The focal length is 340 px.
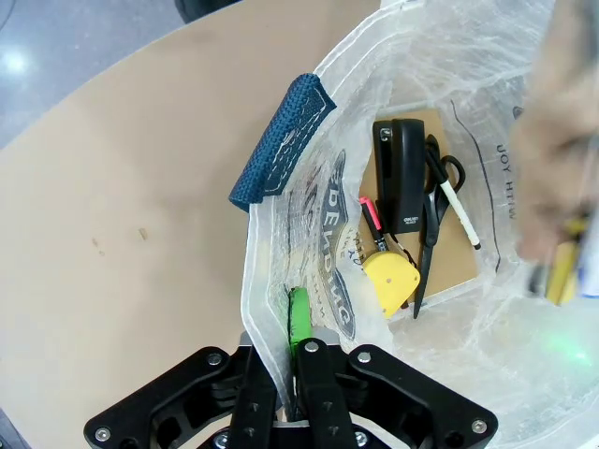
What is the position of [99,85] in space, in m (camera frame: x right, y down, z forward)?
(-0.225, -0.162, 0.313)

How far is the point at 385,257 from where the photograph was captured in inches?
12.41

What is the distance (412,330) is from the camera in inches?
13.65

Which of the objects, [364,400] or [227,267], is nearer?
[364,400]

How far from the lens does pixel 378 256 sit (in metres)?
0.315

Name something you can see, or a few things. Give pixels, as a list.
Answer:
- shopping bag (440,56)
- navy logo (329,257)

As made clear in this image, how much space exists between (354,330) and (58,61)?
63.24 inches

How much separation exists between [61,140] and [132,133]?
0.094 meters

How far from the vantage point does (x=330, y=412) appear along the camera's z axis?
0.258 ft

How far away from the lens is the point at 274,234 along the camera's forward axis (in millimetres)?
126

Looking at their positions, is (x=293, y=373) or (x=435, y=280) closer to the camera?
(x=293, y=373)

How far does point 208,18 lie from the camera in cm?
32.5

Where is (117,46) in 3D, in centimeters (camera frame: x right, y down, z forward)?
(-75.3, -75.9, 112.2)

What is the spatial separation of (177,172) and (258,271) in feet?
0.837

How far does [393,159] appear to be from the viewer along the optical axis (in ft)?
0.989

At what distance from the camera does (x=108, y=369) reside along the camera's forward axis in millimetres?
329

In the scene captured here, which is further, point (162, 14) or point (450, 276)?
point (162, 14)

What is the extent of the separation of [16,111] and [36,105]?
12.6cm
